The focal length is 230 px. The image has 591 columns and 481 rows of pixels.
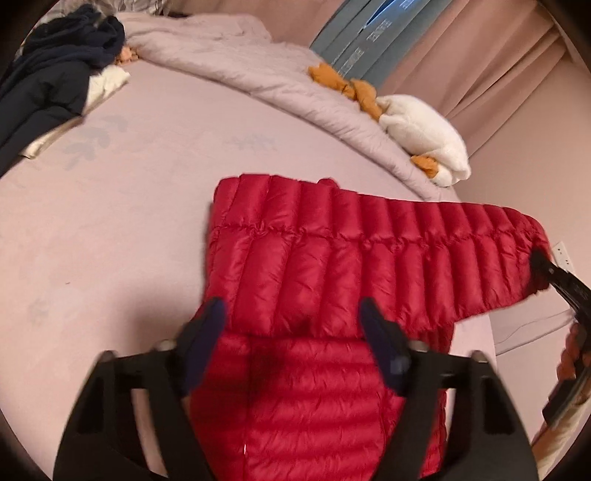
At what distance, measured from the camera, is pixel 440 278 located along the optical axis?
7.55 inches

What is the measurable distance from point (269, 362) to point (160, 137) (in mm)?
345

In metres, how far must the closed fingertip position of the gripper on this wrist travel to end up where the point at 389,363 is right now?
0.07

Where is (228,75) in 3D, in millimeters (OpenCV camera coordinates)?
(-171, -422, 440)

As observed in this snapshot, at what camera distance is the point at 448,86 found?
2.893ft

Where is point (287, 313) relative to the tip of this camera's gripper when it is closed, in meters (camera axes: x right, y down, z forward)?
(-0.006, 0.022, 0.048)

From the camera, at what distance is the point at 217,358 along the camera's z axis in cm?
16.8

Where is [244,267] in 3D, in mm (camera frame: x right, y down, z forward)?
(-44, 22, 194)

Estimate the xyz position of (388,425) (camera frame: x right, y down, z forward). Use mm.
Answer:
(113, 221, 190)

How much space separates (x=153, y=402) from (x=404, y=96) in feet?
3.20

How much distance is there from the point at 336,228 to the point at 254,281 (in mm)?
92

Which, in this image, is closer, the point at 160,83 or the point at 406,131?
the point at 160,83

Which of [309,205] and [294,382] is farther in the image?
[309,205]

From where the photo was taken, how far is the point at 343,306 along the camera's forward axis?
0.18 metres

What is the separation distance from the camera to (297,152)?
44.0 centimetres

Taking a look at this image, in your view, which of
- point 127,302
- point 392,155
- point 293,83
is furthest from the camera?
point 392,155

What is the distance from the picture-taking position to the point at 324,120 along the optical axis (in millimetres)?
543

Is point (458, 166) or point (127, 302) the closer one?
point (127, 302)

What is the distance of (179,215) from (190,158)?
0.355 feet

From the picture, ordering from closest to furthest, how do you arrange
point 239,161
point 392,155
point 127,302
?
point 127,302
point 239,161
point 392,155

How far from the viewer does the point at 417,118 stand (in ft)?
2.08

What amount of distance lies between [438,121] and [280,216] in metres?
0.81

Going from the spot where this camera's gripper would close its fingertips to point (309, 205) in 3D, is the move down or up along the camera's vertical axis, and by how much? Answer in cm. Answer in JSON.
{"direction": "up", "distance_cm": 7.2}

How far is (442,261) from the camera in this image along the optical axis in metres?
0.20

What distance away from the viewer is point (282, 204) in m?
0.22

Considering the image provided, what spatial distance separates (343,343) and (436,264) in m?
0.13

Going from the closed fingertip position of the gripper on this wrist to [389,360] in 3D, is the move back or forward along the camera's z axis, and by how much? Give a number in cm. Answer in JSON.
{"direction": "back", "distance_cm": 5.6}
